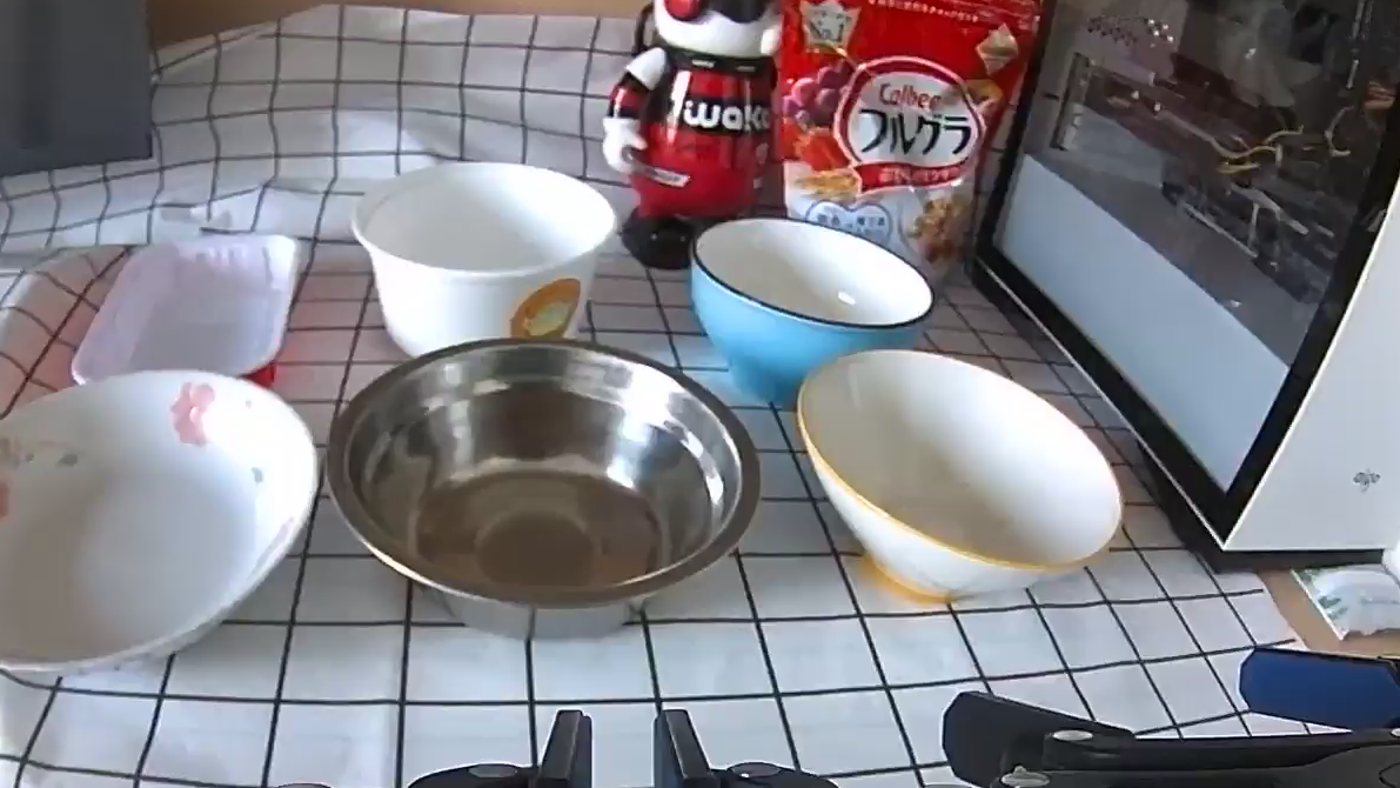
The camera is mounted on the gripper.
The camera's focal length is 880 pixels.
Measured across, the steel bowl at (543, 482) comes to 164 mm.
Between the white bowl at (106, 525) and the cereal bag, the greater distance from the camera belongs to the cereal bag.
